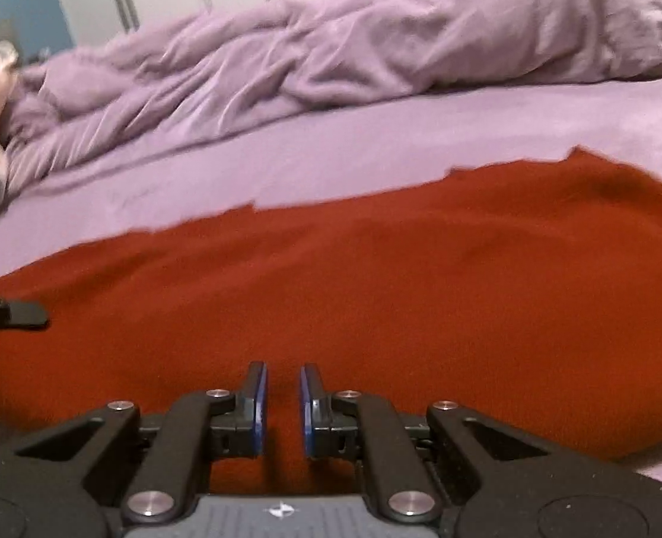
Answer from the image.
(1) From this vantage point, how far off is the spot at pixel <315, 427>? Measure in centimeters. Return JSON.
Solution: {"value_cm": 9.4}
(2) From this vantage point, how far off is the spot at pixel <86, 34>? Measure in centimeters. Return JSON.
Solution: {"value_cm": 196.0}
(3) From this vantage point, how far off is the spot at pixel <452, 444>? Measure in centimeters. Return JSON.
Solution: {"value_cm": 7.6}
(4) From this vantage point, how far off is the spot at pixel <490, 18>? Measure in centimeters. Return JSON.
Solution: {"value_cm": 50.7}
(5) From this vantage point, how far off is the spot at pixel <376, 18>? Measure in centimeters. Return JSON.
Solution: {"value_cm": 57.4}
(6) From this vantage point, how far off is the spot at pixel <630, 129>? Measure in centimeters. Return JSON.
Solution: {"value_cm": 37.3}
